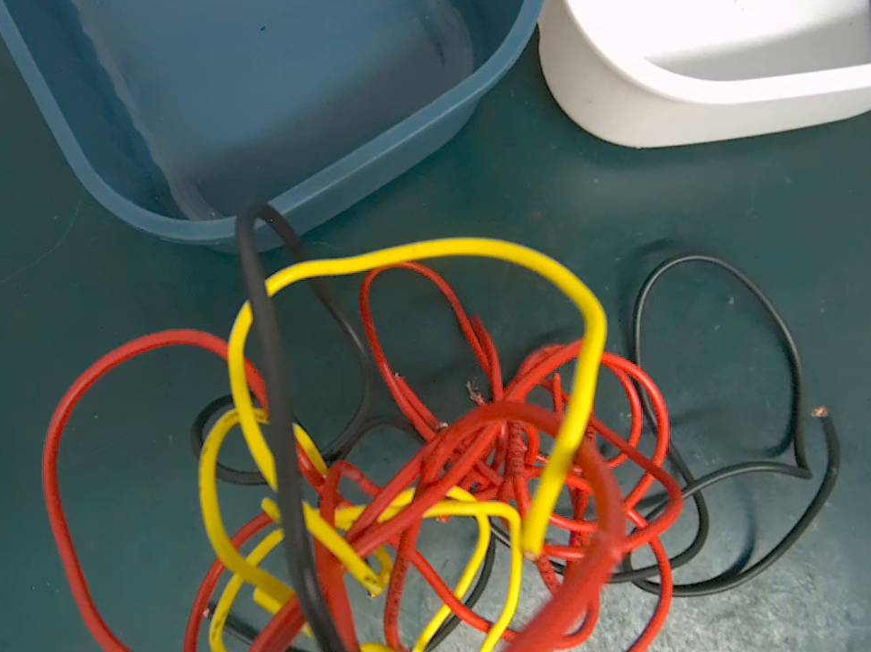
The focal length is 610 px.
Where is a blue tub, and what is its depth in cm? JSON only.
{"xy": [264, 16], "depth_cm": 25.4}
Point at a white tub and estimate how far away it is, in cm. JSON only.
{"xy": [710, 35], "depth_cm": 24.2}
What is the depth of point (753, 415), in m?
0.234
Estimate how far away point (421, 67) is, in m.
0.247
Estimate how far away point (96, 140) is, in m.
0.210
